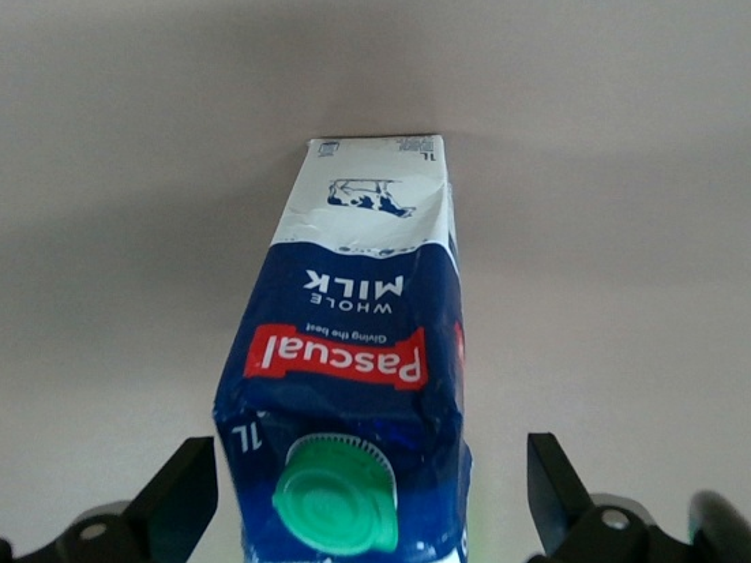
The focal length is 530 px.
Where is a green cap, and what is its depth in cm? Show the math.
Pixel: (335, 496)
Endpoints: (274, 494), (395, 494)
Size in the image = 395 - 274 = 121 px
Actual size ≈ 3.2 cm
Distance from the camera = focal length · actual size / size in the image = 530 · 3.2 / 121 = 14.0 cm
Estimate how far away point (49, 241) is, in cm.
33.1
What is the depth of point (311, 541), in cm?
14.1
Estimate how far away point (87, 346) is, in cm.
37.6
